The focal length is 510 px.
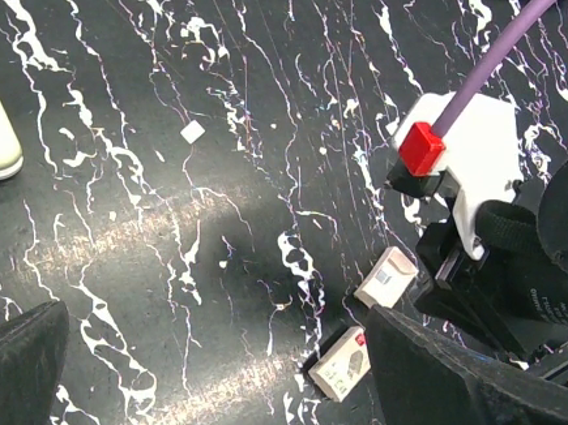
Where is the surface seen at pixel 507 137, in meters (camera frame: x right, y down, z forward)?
(0.106, -0.035, 0.262)

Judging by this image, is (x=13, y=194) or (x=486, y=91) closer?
(x=13, y=194)

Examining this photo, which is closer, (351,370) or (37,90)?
(37,90)

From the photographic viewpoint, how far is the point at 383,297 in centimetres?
42.9

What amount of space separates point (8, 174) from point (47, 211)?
3.6 cm

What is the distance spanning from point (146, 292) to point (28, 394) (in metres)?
0.25

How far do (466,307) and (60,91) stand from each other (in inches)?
12.15

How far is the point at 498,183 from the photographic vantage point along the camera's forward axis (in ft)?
0.87

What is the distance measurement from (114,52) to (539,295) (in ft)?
1.08

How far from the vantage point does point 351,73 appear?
0.48m

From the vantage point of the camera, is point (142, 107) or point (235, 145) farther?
point (235, 145)

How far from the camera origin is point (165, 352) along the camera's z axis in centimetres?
35.7

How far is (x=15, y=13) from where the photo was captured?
14.26 inches

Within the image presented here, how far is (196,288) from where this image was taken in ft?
1.24

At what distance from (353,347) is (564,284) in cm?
18.3

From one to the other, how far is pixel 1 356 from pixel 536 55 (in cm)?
63.0

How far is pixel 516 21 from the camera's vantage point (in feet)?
0.71

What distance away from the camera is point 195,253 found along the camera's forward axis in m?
0.38

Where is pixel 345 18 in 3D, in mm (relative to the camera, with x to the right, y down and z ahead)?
(55, -177, 494)

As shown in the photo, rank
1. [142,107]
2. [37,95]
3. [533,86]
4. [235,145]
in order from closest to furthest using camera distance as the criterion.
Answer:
[37,95]
[142,107]
[235,145]
[533,86]

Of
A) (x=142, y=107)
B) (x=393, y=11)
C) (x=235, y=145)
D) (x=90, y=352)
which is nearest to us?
(x=90, y=352)

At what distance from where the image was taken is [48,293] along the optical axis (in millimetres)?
331

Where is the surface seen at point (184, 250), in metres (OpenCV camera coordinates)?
(-0.075, 0.029, 0.380)
